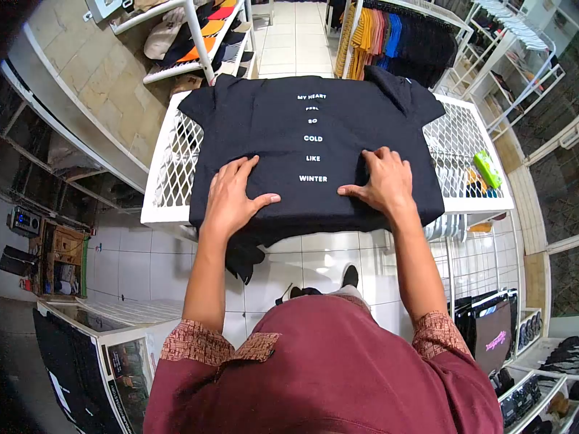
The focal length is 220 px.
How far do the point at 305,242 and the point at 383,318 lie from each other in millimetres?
830

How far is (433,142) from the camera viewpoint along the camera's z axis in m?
0.46

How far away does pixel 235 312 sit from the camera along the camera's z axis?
1409mm

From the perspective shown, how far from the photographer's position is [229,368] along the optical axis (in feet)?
0.77

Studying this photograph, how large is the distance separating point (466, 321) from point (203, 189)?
1.03 m

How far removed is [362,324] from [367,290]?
1205mm

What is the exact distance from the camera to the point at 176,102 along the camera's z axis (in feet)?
1.70

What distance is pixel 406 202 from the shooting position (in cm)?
31.6

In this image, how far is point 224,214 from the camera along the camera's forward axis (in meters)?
0.35

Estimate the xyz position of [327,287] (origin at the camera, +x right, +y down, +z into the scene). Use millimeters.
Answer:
(242, 460, 1384)

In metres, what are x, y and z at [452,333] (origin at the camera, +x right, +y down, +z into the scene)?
(0.258, 0.191, 0.251)

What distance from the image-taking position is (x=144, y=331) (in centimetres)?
56.3

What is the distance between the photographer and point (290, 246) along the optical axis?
1447mm

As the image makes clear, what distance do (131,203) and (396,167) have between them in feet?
4.10

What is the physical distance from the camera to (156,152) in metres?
0.48

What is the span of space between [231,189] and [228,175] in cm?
4.0

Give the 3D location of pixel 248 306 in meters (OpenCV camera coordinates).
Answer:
(-0.278, 0.589, 1.378)
